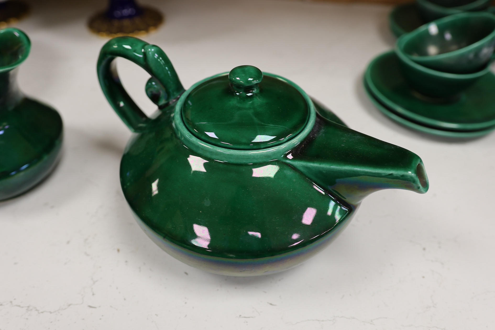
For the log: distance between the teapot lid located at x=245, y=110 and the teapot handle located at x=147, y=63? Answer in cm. 9.4
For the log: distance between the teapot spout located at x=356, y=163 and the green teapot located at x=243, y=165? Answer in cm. 7.8
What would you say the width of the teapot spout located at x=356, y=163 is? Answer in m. 0.049
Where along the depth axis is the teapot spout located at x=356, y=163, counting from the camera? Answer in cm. 42.1
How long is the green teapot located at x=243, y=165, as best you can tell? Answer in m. 0.232
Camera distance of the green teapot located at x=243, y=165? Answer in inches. 16.9
